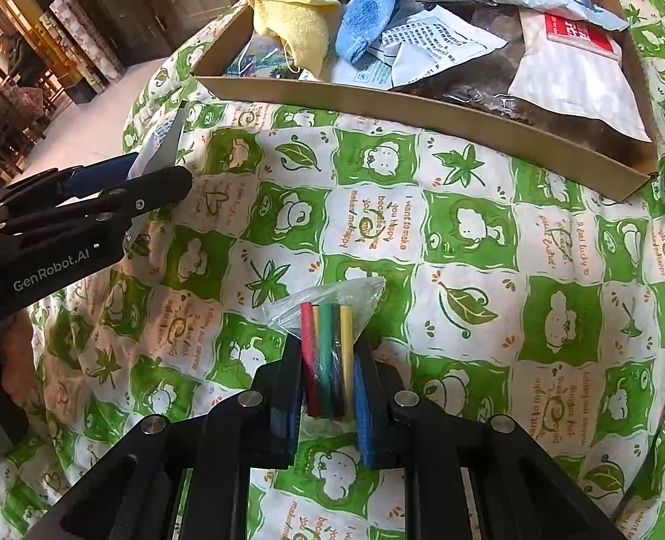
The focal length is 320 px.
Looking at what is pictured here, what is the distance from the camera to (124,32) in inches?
51.33

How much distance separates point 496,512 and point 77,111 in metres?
2.913

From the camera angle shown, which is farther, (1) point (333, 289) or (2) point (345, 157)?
(2) point (345, 157)

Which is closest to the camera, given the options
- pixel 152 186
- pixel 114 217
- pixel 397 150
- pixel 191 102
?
pixel 114 217

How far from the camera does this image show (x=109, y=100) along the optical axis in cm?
150.8

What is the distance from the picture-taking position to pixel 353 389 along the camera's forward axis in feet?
0.313

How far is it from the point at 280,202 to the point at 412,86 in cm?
9.4

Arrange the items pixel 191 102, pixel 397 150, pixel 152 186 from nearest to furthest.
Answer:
pixel 152 186 < pixel 397 150 < pixel 191 102

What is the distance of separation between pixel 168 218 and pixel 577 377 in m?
0.232

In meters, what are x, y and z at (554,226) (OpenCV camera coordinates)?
(0.107, -0.020, 0.125)

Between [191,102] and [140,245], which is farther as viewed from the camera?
[191,102]

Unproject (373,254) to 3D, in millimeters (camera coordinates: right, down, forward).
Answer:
(18, -7, 142)

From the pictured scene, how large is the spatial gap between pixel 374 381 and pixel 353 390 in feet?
0.048

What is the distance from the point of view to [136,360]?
0.145 metres

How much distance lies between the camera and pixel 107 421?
0.133 m

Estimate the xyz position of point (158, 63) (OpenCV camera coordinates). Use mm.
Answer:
(-1102, -1311, 1479)

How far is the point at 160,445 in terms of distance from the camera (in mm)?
57

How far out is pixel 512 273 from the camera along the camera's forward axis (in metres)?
0.123

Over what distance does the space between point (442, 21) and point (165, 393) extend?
0.259 meters

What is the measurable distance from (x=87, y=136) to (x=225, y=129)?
2.010 m

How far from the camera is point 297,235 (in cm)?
15.6

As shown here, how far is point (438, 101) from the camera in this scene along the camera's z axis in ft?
0.417

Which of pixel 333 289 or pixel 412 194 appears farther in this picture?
pixel 412 194
